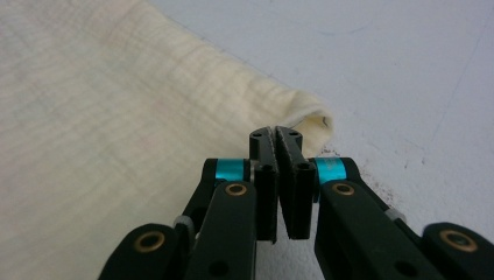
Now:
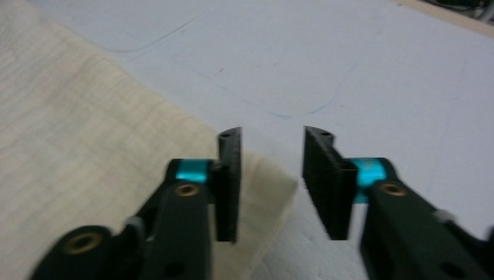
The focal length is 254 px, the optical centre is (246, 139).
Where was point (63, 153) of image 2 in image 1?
[149, 52]
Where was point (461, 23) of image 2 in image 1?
out of view
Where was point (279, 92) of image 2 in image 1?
[323, 18]
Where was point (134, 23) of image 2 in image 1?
out of view
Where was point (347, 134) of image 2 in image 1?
[384, 48]
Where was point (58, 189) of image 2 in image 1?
[150, 74]
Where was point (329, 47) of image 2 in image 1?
out of view
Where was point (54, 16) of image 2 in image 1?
out of view
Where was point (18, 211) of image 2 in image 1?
[122, 85]
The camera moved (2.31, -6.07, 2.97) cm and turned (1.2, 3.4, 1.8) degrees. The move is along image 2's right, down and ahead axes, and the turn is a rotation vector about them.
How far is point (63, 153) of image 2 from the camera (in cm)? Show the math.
In image 1: (149, 52)
Lens distortion: small
Corrected for the turn = (149, 52) rotated by (-1.2, -3.4, -1.8) degrees = (129, 59)
Shift in y = 59 - 153 = -94 px
Pixels from centre = 59 - 139 = -80 px
Depth = (focal length * move down - pixels from centre * move ahead) / shift = (254 * (-6.07) - (-80) * 2.97) / (-94) = (-1541.78 - (-237.6)) / (-94) = -1304.18 / (-94) = 13.9 cm
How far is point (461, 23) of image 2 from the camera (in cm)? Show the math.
In image 1: out of view, so can't triangulate
Depth ~ 24.2 cm
